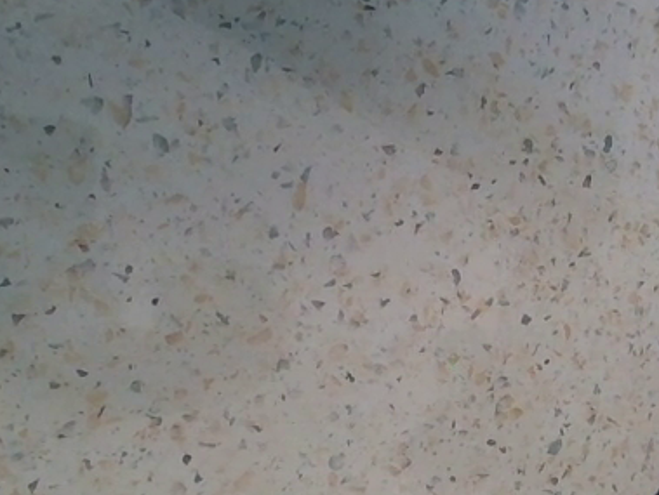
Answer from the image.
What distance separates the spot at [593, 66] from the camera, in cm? 17.8 cm
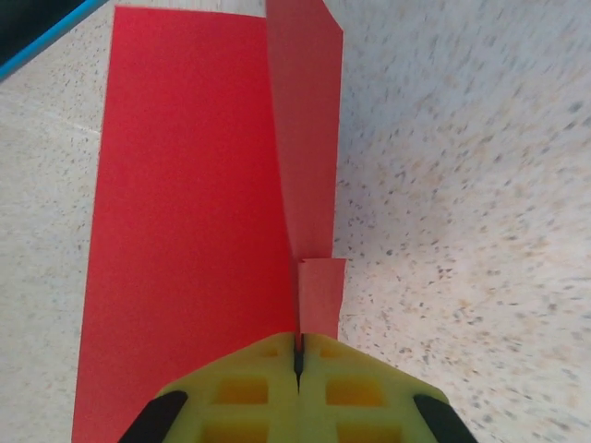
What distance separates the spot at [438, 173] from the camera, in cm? 19.1 cm
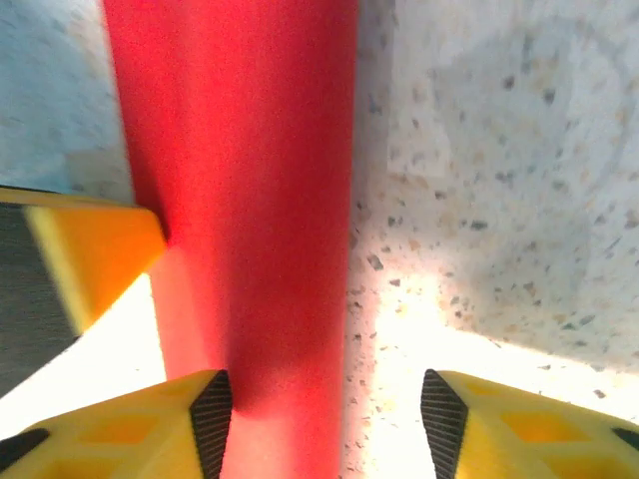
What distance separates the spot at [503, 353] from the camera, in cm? 10.3 cm
